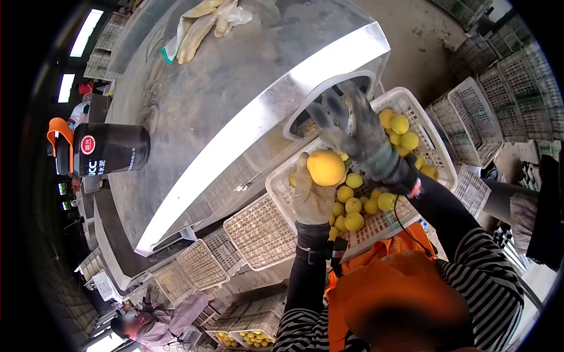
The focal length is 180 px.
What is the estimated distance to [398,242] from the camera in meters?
0.458

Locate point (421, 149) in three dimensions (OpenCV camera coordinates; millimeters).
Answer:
(446, -118, 542)

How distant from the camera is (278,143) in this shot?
2.293ft

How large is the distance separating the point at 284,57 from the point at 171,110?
0.227 m

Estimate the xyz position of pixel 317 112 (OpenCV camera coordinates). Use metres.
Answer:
(0.045, -0.166, 0.412)

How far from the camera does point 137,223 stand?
33.6cm

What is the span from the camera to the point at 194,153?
247 millimetres

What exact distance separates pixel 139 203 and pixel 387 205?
0.754 m

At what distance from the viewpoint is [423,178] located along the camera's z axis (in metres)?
0.259

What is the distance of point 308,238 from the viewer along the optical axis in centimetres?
34.7

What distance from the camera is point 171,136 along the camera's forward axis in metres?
0.257

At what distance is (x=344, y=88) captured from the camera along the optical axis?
1.285 ft

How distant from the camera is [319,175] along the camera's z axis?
0.334 metres

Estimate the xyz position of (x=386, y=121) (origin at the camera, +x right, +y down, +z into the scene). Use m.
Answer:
(0.307, -0.210, 0.559)

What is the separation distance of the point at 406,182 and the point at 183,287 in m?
1.529
